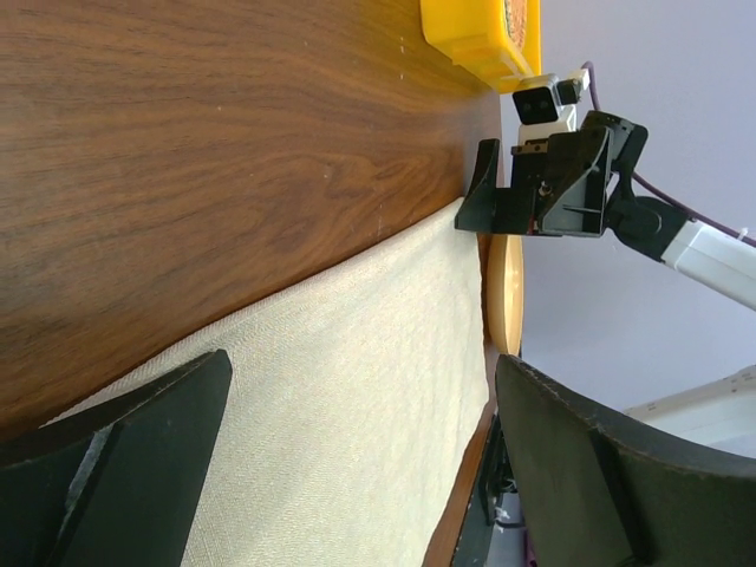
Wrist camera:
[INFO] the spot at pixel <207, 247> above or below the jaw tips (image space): Above.
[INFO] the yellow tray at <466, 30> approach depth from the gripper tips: 282 mm.
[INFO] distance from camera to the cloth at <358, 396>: 248 mm.
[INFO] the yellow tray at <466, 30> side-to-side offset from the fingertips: 69 mm right.
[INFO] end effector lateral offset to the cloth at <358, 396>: 6 mm left.
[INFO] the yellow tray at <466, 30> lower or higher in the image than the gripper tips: Higher.
